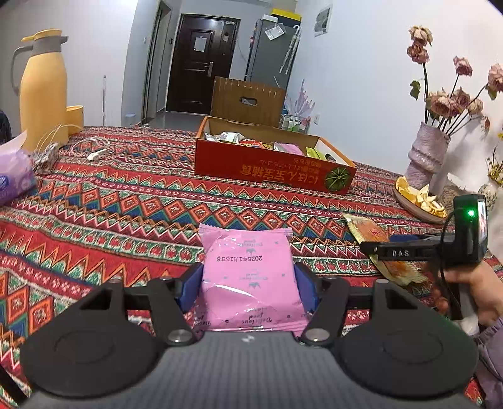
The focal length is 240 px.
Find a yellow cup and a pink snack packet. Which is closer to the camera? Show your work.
Yellow cup: pixel (74, 112), depth ≈ 50.2 cm
Pink snack packet: pixel (248, 286), depth ≈ 12.6 cm
Depths: 12.6 < 50.2
Answer: pink snack packet
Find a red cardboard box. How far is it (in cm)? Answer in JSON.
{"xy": [219, 159], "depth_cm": 41.7}
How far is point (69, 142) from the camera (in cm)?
46.7
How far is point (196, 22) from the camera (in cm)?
344.8
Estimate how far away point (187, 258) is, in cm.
25.3
